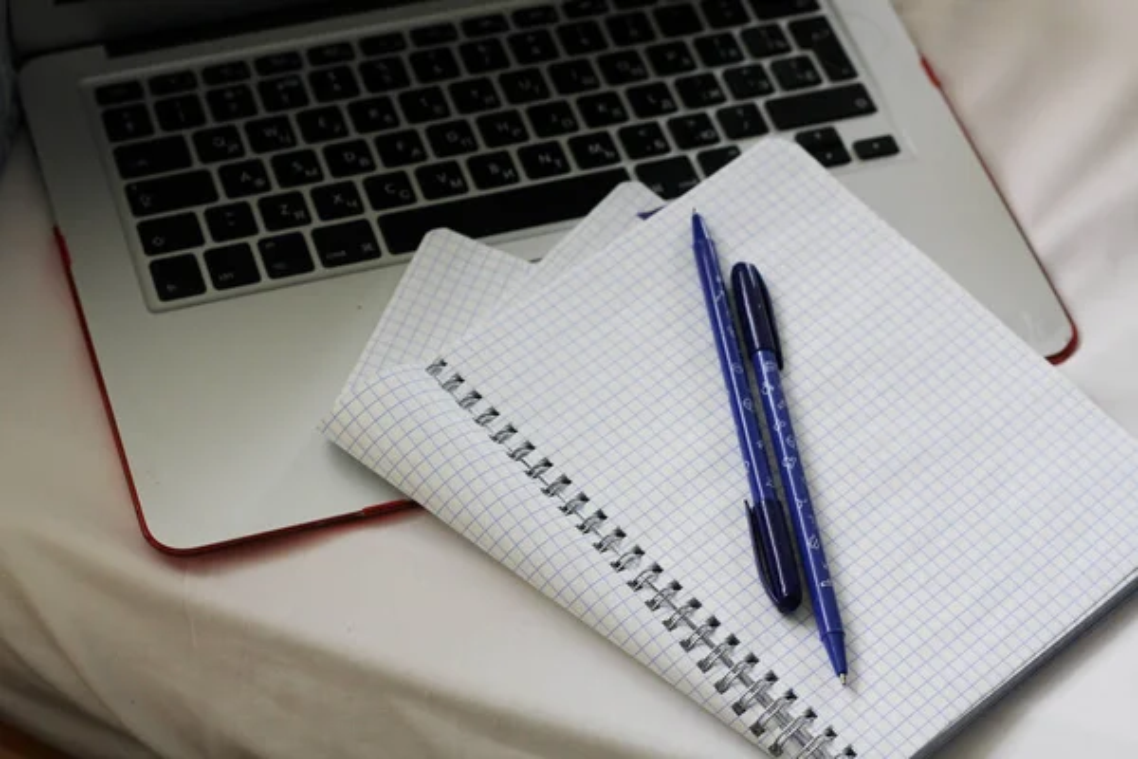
Prompt: To grasp the pen cap located at (x=755, y=312), what opening width is needed?
Response: Approximately 1.1 centimeters.

Prompt: What distance is the pen cap located at (x=755, y=312) from the camera at?
Response: Around 82.0 centimeters.

Prompt: Looking at this photo, what's the depth of the blue pen located at (x=788, y=458)?
Response: Depth: 78.9 centimeters.

Prompt: What's the depth of the laptop key located at (x=501, y=209) in this frame?
Response: That's 85.7 centimeters.

Prompt: Give me the longest visible dimension of the pen cap located at (x=755, y=312).
Response: Best guess, 3.7 centimeters.

